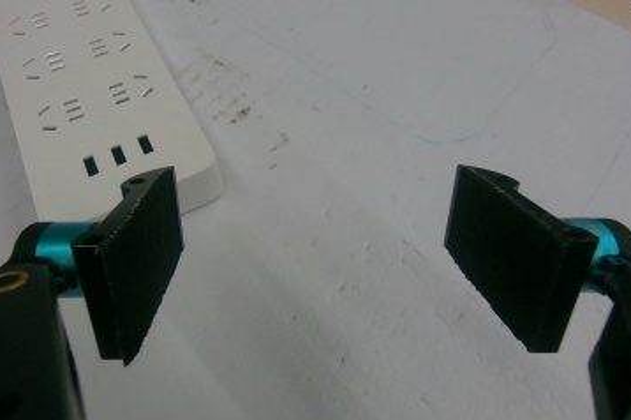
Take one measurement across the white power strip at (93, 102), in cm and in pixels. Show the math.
Physical size: about 8.5 cm
Edges: (15, 124), (173, 81)
Size in the image = sqrt((173 - 15)^2 + (124 - 81)^2) = 164 px
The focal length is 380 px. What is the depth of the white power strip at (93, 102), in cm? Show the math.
Distance = focal length * physical size / size in the image = 380 * 8.5 / 164 = 19.7 cm
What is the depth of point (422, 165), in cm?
22.6
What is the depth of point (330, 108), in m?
0.25
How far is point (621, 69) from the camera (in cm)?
26.8
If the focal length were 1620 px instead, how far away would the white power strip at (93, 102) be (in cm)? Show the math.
Distance = focal length * physical size / size in the image = 1620 * 8.5 / 164 = 84.0 cm
